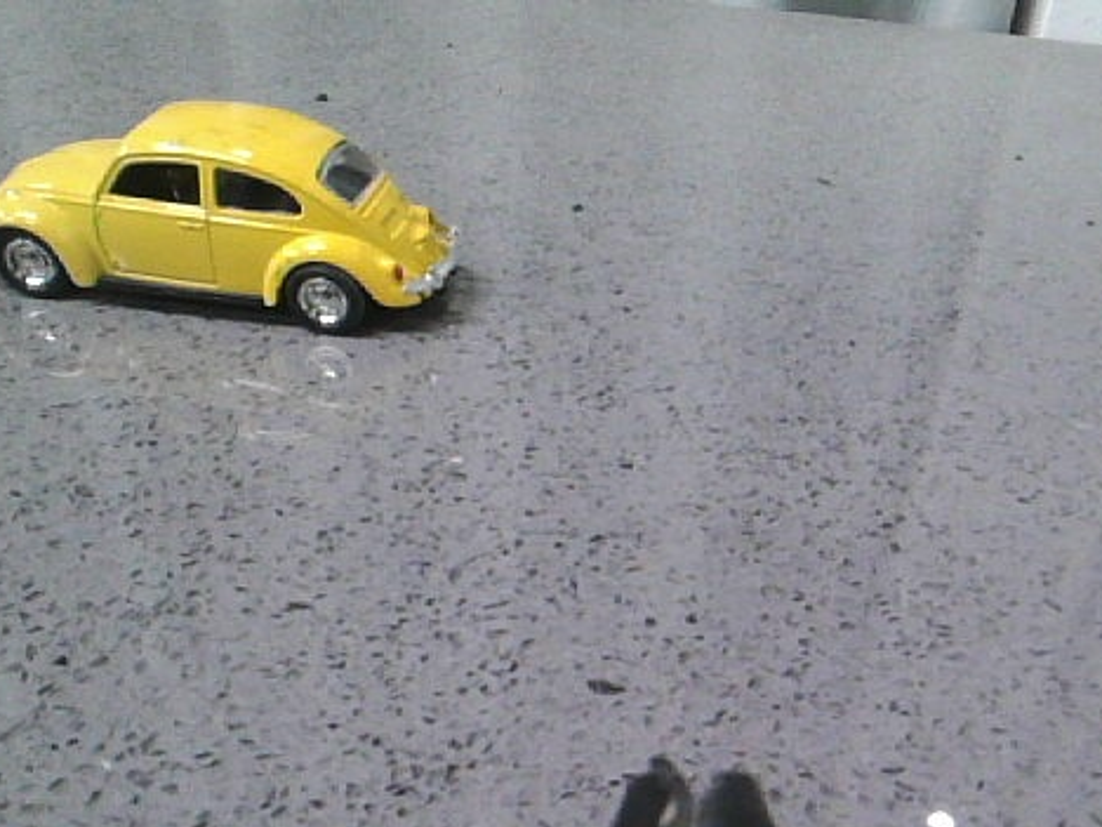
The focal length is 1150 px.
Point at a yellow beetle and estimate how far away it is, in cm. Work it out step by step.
Position in the image: (210, 213)
Endpoints: (206, 290), (229, 101)
Size in pixels = sqrt((229 - 206)**2 + (290 - 101)**2) = 190 px
Real size ~ 4.5 cm
Distance = focal length * real size / size in pixels = 1150 * 4.5 / 190 = 27.2 cm
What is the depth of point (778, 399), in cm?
27.3
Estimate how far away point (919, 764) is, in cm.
18.4
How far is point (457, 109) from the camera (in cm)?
41.5
